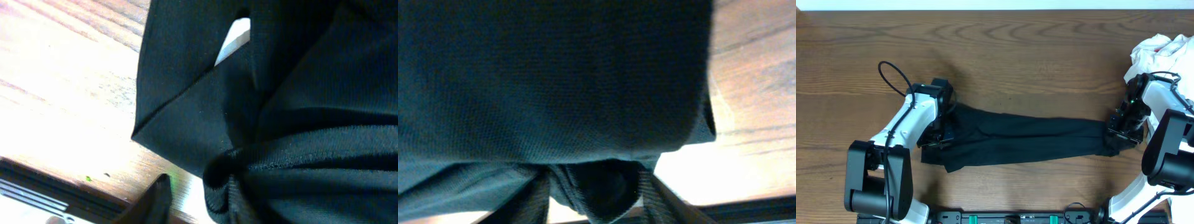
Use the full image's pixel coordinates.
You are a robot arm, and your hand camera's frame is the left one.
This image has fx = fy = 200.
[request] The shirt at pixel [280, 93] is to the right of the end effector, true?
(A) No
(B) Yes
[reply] B
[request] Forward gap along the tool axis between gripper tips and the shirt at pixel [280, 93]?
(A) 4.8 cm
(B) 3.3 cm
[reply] B
